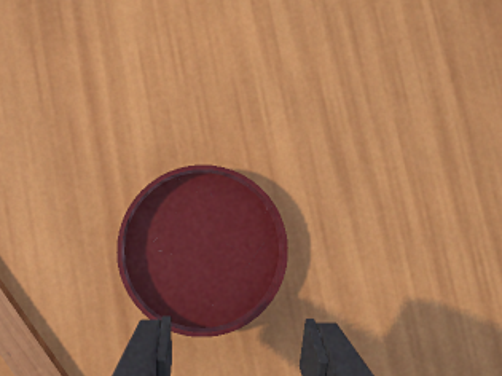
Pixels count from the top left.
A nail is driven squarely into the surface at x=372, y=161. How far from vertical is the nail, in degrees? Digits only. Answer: 0
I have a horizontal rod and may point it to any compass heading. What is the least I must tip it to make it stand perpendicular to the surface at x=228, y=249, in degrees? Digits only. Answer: 90
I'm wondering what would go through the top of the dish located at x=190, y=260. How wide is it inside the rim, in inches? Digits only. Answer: 2.1
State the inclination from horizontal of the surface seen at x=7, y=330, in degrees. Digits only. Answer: 0
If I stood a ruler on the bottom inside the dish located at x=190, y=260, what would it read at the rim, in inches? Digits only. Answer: 0.3
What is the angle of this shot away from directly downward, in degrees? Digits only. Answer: 11
